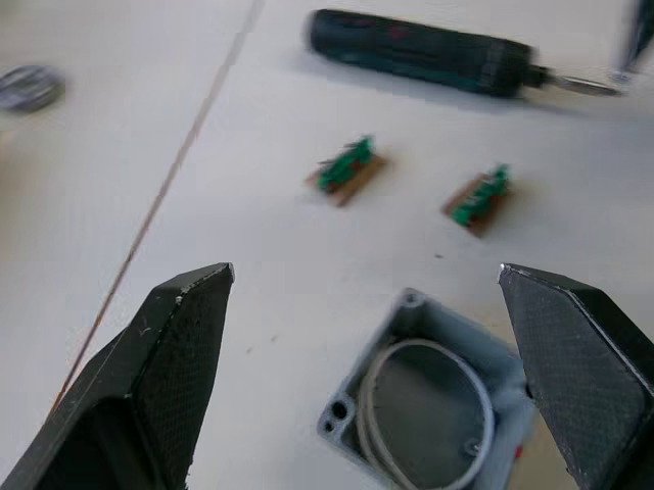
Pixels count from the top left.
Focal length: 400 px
Input: Along the viewing direction, how far away is the spot at pixel column 493, row 244 (inches)?
Output: About 8.9 in from the camera.
Input: Would you say the spot at pixel column 307, row 205 lies more than 5 in from where the camera is? Write 1 for yes and 0 for no.
Output: 1
Input: I want to know how far the spot at pixel column 211, row 294 is from the camera. Use inches.
Output: Depth: 3.4 in.
Input: What's the camera depth reading for the spot at pixel column 185, row 461 (inches)?
Output: That's 2.8 in.
Input: Is the spot at pixel column 570, row 358 nearer the camera than the spot at pixel column 213, row 78 is? Write 1 for yes and 0 for no.
Output: 1
Input: Under 6 in from the camera, the spot at pixel column 74, row 349? Write 1 for yes and 0 for no.
Output: 0
